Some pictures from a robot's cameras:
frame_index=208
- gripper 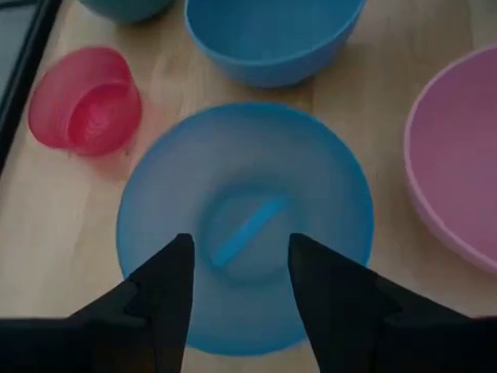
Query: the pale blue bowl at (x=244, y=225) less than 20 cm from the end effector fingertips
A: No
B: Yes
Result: B
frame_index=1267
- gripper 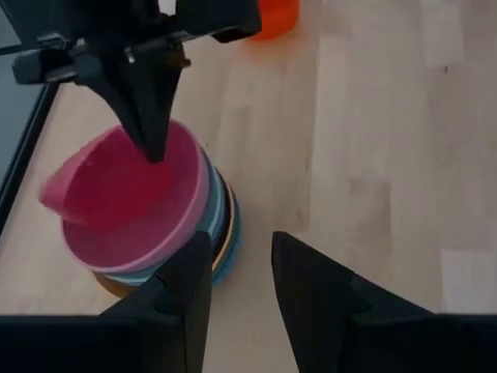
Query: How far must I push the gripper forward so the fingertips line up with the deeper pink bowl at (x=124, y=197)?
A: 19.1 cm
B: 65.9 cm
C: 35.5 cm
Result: A
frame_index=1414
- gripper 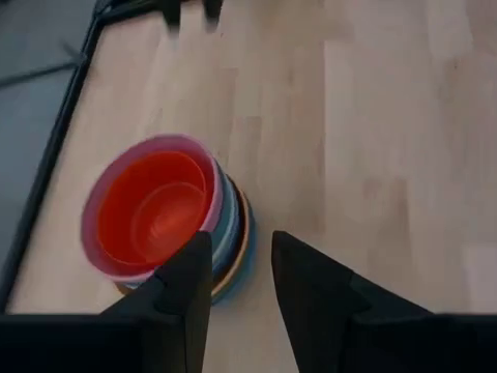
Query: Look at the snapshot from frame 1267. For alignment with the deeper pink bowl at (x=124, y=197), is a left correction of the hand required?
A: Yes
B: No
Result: A
